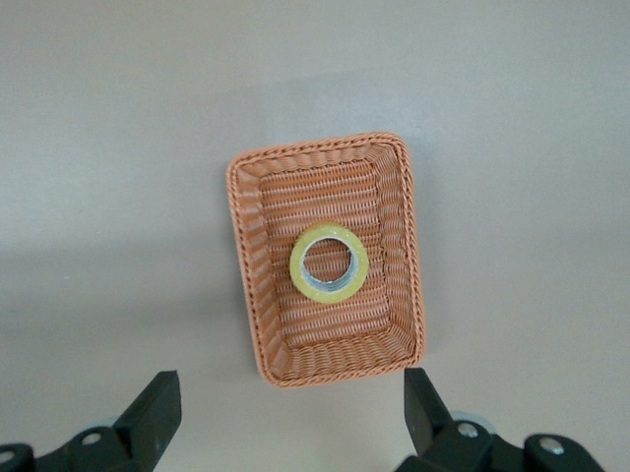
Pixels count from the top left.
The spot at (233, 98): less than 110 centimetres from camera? Yes
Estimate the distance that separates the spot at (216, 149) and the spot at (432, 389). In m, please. The distance is about 0.498 metres.
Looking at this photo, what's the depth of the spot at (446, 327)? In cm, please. I'd estimate 60.9 centimetres.
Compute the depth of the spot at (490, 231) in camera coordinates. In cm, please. It's 58.5 centimetres away.
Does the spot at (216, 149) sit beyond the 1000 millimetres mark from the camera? No
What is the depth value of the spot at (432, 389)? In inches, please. Looks like 5.1 inches.
